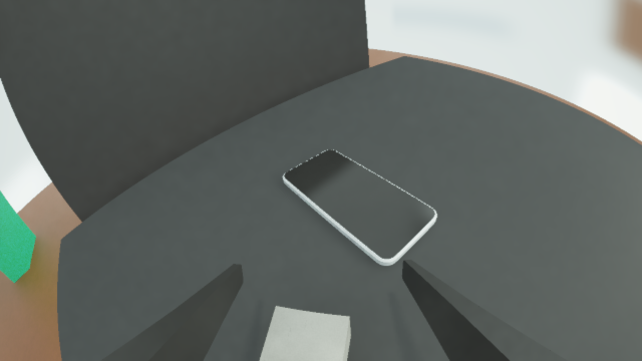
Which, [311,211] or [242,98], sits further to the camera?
[242,98]

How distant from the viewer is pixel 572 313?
0.360 ft

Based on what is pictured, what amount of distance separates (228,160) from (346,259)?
0.730 feet

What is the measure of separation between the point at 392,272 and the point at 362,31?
799mm

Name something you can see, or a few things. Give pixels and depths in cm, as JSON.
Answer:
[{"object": "cube", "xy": [306, 336], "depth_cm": 11.5}, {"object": "phone", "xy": [361, 205], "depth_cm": 23.0}]

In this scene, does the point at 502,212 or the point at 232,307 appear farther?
the point at 502,212

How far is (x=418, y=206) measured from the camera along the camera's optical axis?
21.9cm

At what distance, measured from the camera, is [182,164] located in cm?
34.5

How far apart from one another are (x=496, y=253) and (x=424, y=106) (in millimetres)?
292

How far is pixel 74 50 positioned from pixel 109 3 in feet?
0.349

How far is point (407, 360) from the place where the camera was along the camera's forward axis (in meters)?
0.127

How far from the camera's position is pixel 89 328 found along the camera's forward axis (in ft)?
0.470

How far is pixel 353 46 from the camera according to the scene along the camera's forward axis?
29.04 inches

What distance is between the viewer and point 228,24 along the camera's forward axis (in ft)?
1.478

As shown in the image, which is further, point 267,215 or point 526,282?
point 267,215

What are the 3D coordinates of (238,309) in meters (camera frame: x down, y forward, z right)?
(0.100, 0.170, -0.064)

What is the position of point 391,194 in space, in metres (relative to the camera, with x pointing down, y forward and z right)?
(0.013, 0.236, 0.068)

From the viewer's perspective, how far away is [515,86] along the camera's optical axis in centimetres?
46.6
